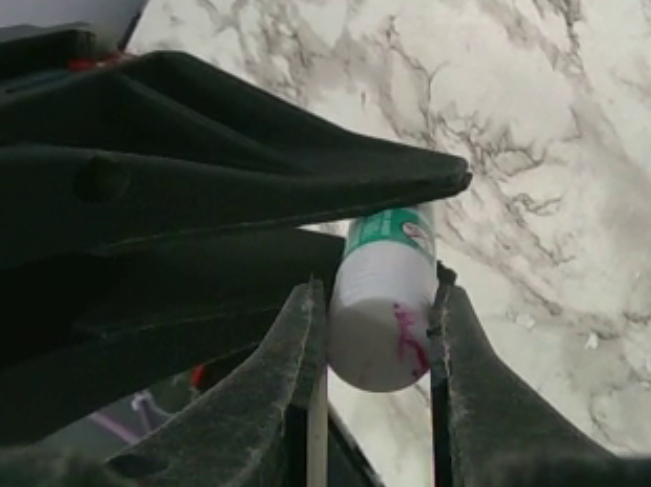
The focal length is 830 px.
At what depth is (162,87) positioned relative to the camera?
192mm

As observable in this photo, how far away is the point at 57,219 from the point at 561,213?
0.338 meters

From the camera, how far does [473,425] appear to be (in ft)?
0.275

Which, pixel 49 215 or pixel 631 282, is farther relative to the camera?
pixel 631 282

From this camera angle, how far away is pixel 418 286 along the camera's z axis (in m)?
0.145

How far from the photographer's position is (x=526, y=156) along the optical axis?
0.451 meters

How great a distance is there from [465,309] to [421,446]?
39.8 centimetres

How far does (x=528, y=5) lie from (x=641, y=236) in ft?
0.480

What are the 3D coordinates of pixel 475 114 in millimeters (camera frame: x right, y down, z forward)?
(89, -76, 476)

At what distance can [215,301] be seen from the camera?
6.67 inches

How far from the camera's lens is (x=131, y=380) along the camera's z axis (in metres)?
0.166

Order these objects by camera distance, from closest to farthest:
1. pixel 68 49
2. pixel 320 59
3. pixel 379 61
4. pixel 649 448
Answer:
pixel 68 49, pixel 649 448, pixel 379 61, pixel 320 59

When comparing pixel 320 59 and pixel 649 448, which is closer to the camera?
pixel 649 448

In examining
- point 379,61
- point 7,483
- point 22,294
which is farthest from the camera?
point 379,61

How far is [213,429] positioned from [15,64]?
11.8 centimetres

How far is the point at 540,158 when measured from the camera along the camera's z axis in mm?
444

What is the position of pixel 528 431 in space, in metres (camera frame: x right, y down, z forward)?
(0.020, 0.019, 0.081)

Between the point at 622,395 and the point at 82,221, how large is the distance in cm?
33.6

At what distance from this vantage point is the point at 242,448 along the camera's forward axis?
0.081 meters

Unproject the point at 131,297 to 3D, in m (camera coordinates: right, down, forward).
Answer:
(-0.037, 0.010, 0.167)

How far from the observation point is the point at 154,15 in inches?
28.46

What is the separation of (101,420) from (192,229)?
2.107ft
